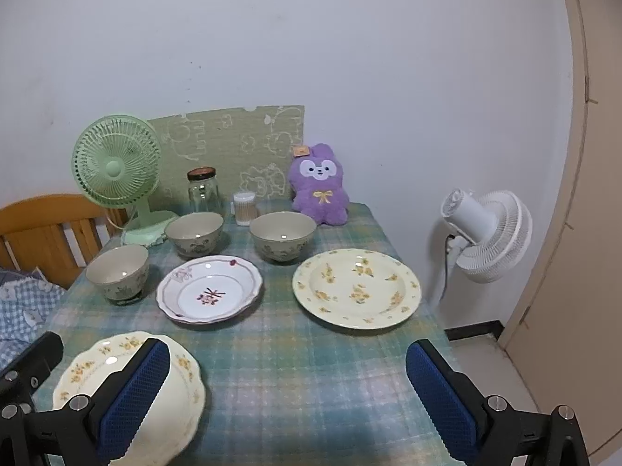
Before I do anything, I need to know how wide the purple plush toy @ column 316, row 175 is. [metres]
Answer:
about 0.116 metres
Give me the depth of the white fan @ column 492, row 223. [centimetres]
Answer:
about 63.1 centimetres
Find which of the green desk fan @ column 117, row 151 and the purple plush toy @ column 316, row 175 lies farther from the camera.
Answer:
the purple plush toy
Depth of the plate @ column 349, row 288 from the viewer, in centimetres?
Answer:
about 47.2 centimetres
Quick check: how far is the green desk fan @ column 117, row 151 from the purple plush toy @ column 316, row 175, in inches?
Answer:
about 17.7 inches
